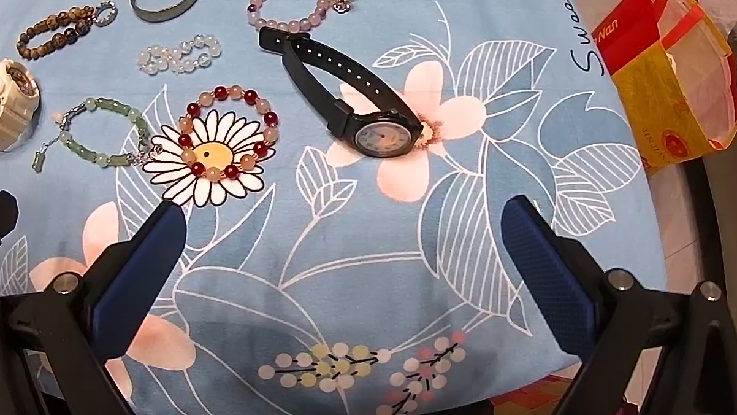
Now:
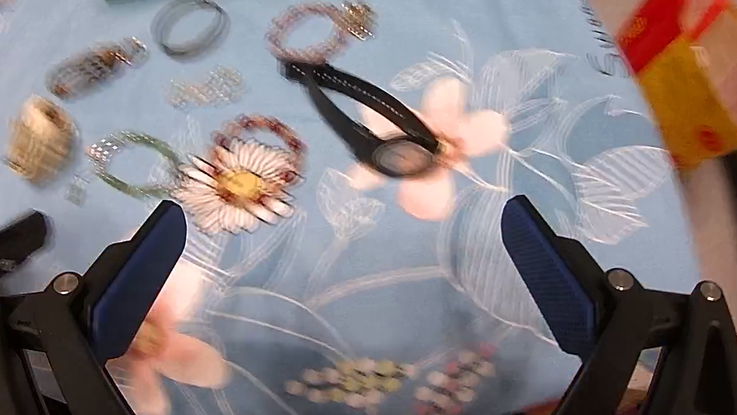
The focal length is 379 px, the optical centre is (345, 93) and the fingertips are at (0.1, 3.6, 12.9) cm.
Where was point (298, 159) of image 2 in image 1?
[273, 133]
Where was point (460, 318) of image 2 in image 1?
[435, 304]
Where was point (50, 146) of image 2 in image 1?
[17, 111]
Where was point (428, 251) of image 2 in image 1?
[403, 234]
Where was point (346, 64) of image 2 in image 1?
[327, 39]
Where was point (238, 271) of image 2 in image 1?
[205, 247]
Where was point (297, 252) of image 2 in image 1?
[268, 229]
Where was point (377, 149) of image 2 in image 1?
[357, 127]
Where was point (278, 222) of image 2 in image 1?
[248, 197]
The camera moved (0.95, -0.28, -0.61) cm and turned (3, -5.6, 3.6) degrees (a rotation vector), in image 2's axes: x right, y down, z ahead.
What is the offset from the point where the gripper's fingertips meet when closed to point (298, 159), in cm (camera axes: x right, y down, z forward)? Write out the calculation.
Same point in image 1: (273, 133)
Lens distortion: small
With the camera's turn undone = (273, 133) rotated by (-3, 5.6, -3.6) degrees = (314, 156)
Disparity in x = 314 − 298 = 16 px
Pixels from centre = 314 − 345 = -31 px
Depth = (focal length × move right − pixels from centre × move ahead) / disparity = (379 × 0.95 − (-31) × (-0.61)) / 16 = (360.05 − 18.91) / 16 = 341.14 / 16 = 21.3 cm
Right of the camera = (x − centre x) × depth / focal length = (298 − 345) × 21.3 / 379 = -2.6 cm
Down from the camera = (y − centre y) × depth / focal length = (159 − 93) × 21.3 / 379 = 3.7 cm
Offset = (right, down, depth) − fingertips = (-2.6, 3.7, 21.3) − (0.1, 3.6, 12.9) = (-2.7, 0.1, 8.4) cm
If I closed now, would that point be between the fingertips? no
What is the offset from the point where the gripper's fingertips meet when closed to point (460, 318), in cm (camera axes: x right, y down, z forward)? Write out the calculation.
Same point in image 1: (435, 304)
Lens distortion: too large to triangulate
Depth by eye ≈ 16.1 cm
Right of the camera ≈ 5.8 cm
Down from the camera ≈ 11.5 cm
Offset = (right, down, depth) − fingertips = (5.8, 11.5, 16.1) − (0.1, 3.6, 12.9) = (5.7, 7.9, 3.2) cm
If I closed now, would that point be between the fingertips? no
